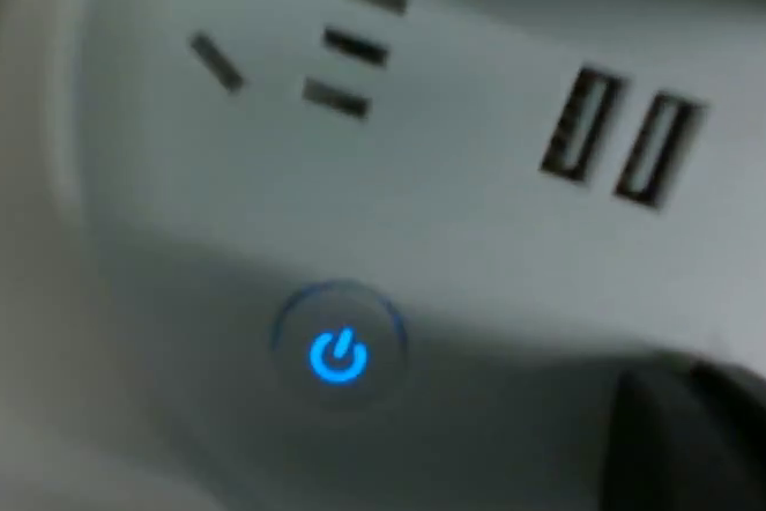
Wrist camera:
how wide is the blue-lit power button at pixel [342, 328], more than 30 millimetres? Return JSON. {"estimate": false}
